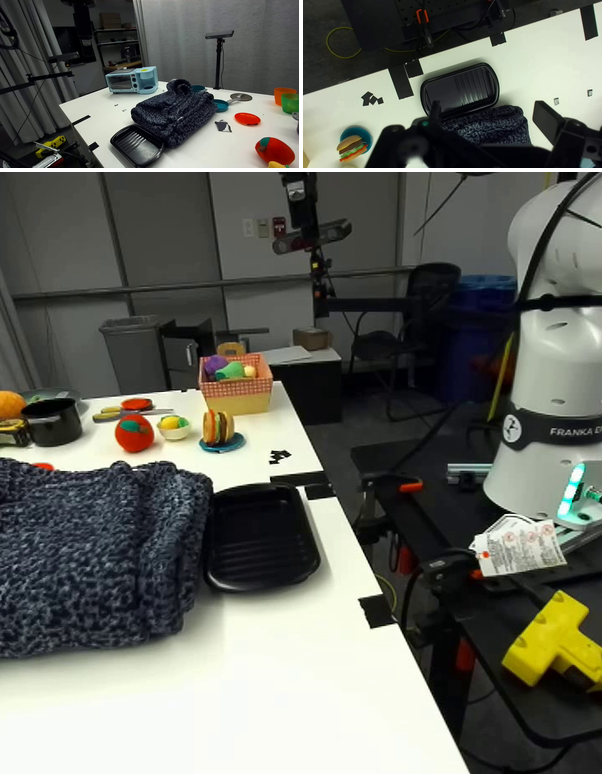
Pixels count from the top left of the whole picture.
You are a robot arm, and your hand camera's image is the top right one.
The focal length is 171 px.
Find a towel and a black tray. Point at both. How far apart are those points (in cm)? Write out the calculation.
Towel: pixel (506, 123), depth: about 51.6 cm
Black tray: pixel (464, 88), depth: about 58.1 cm
Gap across the image: about 16.0 cm
Depth gap = 58.1 - 51.6 = 6.5 cm
Total distance = sqrt(gap across the image^2 + depth gap^2) = sqrt(16.0^2 + 6.5^2) = 17.3 cm
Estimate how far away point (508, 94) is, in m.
0.60
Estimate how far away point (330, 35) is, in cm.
125.6
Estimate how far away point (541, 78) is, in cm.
60.4
